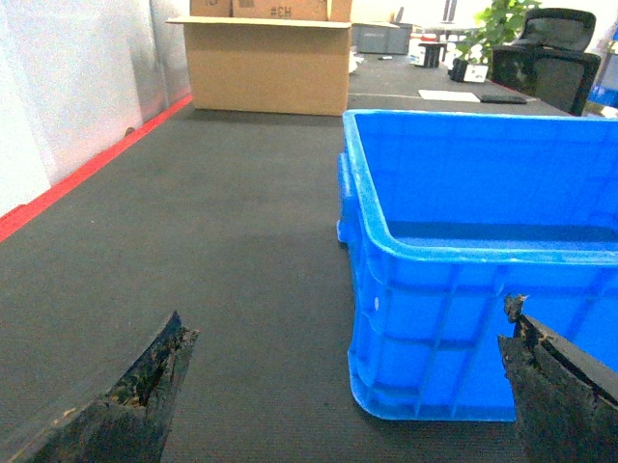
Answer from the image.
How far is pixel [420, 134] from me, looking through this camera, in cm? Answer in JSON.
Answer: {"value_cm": 50.7}
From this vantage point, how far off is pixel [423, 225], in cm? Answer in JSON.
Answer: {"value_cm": 56.8}
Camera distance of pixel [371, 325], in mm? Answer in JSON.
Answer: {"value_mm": 287}
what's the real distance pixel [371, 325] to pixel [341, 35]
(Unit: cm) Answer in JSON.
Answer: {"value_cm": 101.7}
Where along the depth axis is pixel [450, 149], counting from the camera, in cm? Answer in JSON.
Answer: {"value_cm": 51.6}
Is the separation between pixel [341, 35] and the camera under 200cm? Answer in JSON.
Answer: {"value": true}
